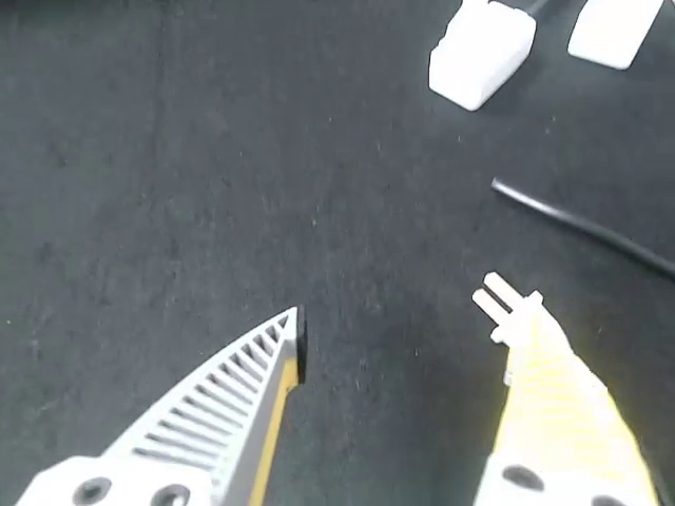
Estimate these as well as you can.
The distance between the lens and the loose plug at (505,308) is 185 millimeters.
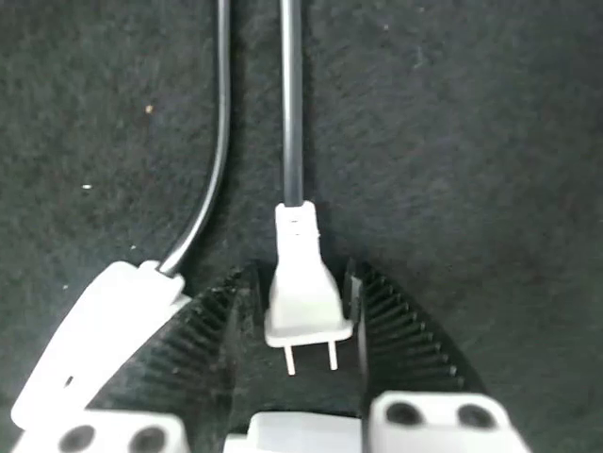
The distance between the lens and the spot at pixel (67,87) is 98 millimeters.
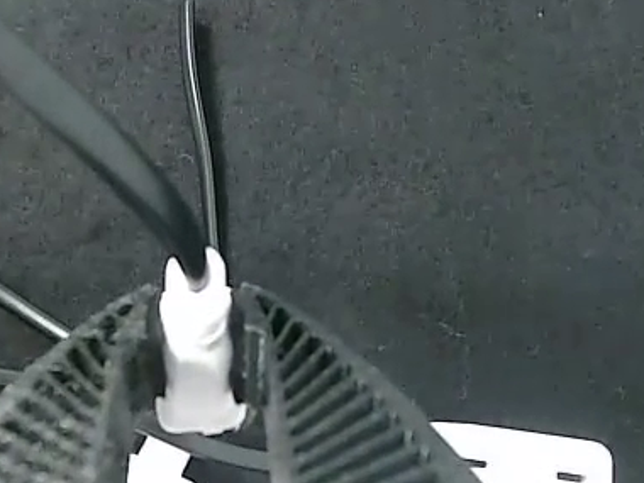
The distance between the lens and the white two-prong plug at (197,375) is 122 millimeters.
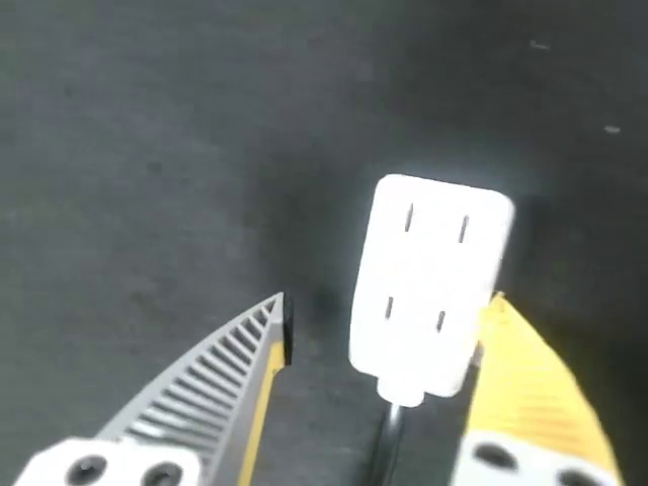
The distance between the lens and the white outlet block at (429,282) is 106 millimeters.
